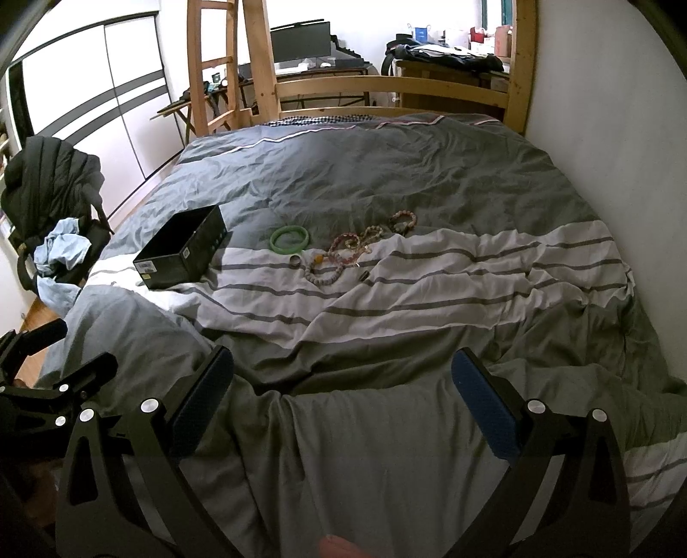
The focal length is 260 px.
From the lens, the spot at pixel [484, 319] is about 35.3 cm away.
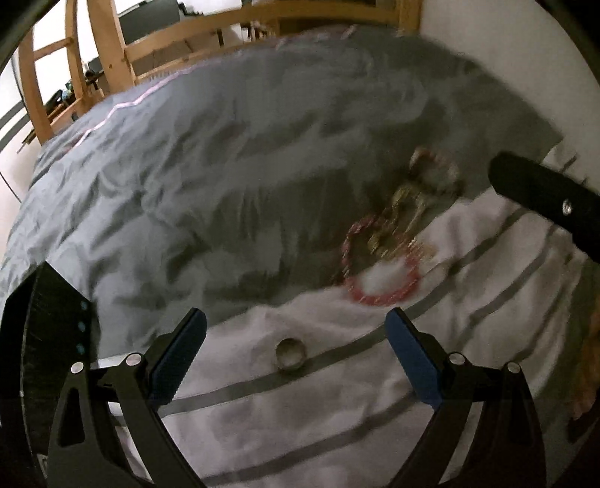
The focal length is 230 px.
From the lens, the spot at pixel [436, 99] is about 26.2 cm away.
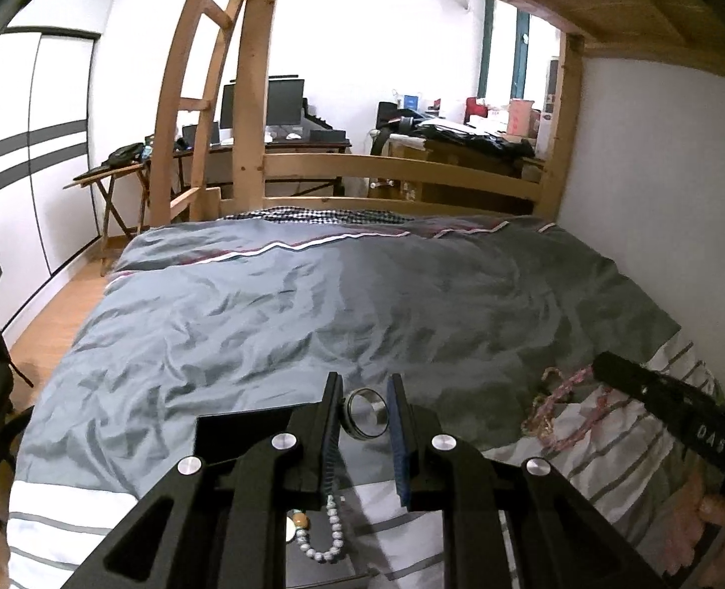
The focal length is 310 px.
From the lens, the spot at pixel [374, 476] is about 26.8 cm away.
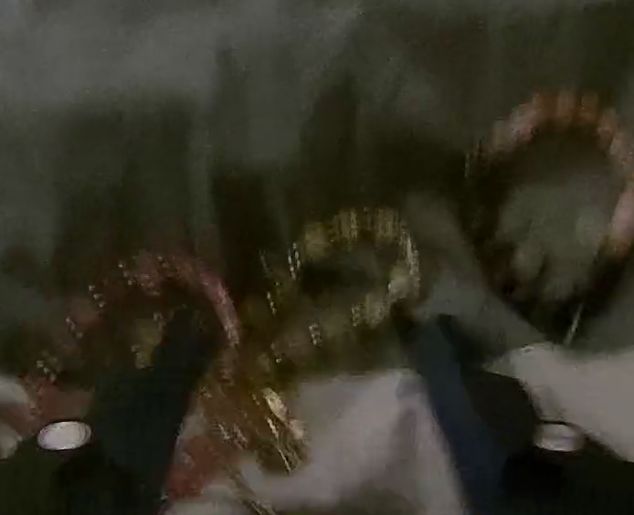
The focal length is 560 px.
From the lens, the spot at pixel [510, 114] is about 15.6 cm away.
